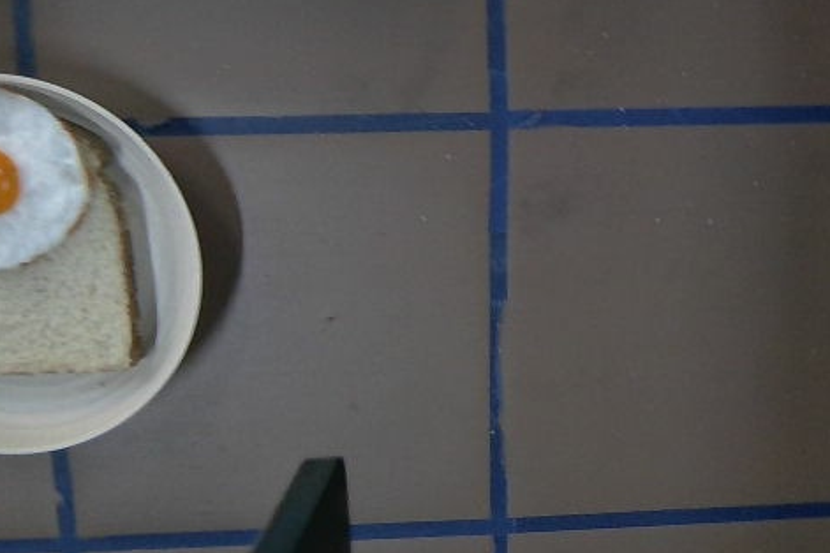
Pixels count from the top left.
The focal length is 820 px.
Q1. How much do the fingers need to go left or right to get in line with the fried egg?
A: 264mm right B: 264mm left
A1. B

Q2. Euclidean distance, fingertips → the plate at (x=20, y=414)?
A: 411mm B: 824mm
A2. A

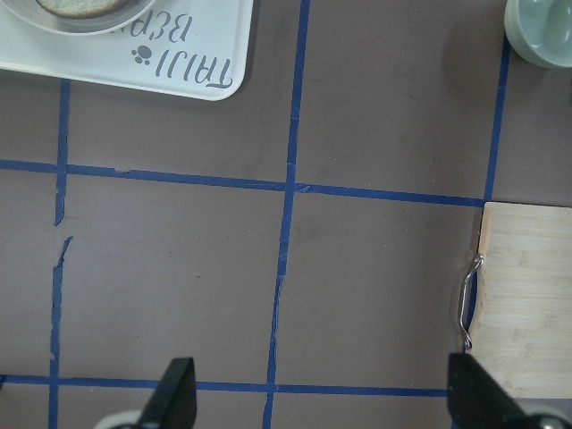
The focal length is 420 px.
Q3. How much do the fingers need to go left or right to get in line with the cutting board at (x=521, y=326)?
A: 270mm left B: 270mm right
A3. B

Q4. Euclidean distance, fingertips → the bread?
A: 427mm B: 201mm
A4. A

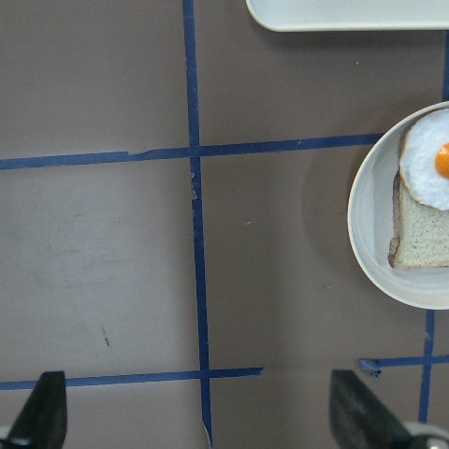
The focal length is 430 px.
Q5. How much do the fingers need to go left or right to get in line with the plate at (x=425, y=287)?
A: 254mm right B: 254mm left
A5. A

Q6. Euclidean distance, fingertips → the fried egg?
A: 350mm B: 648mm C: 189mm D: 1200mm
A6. A

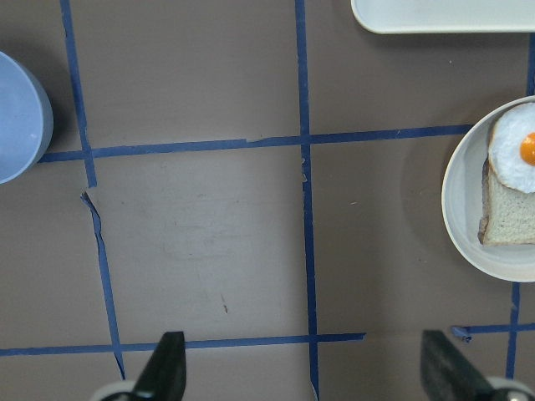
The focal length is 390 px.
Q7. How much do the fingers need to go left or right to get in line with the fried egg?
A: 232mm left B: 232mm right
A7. B

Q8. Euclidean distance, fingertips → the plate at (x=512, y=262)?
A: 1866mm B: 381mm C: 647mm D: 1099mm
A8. B

